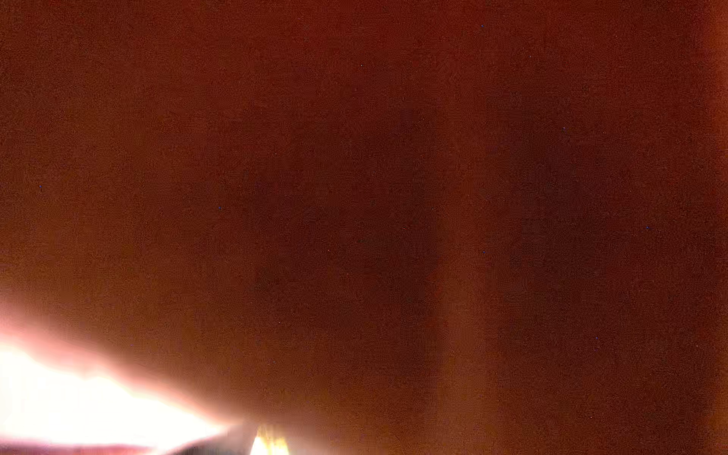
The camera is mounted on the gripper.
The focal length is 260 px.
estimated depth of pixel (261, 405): 62 mm
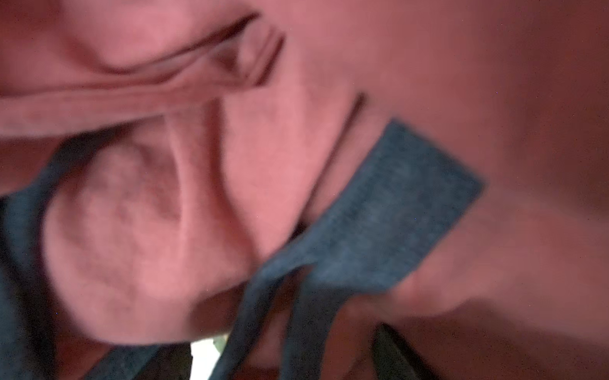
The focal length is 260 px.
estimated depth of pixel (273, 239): 75 mm
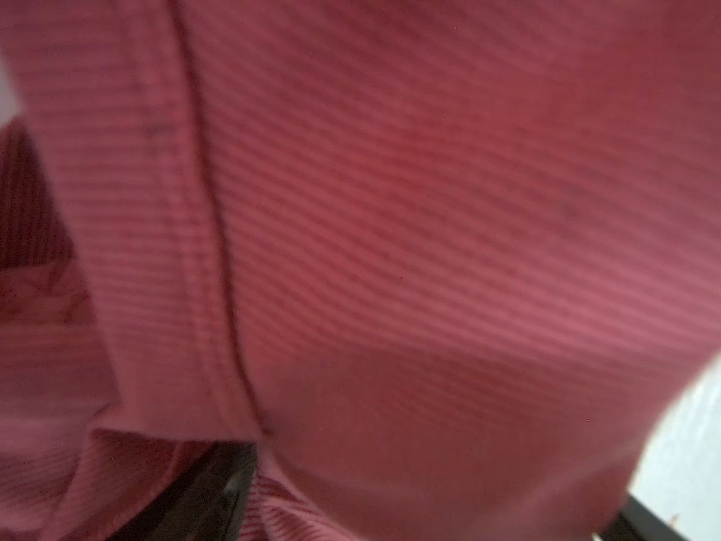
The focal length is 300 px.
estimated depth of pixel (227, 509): 84 mm
